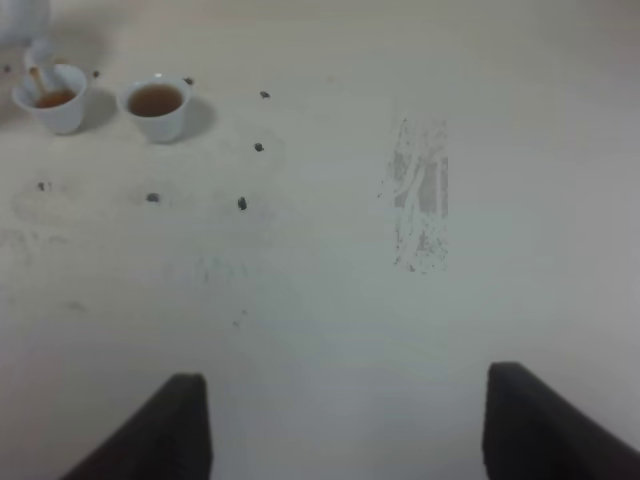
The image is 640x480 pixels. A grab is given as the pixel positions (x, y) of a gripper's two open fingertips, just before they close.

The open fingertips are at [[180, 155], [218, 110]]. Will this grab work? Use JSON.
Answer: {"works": false, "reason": "slips"}

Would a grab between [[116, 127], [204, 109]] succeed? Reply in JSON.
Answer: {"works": true}

